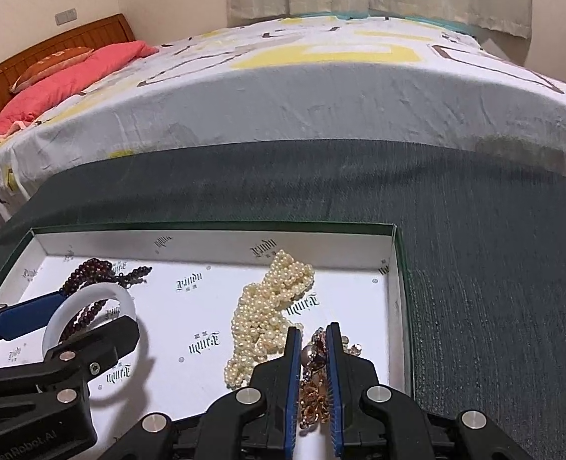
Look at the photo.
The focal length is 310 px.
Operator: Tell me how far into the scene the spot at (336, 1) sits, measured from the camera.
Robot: Roughly 126.4 cm.
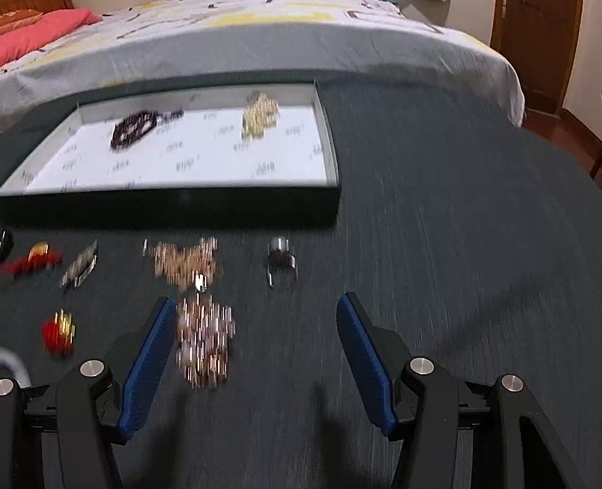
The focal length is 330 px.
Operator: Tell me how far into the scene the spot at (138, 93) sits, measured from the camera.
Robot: Roughly 35.2 cm.
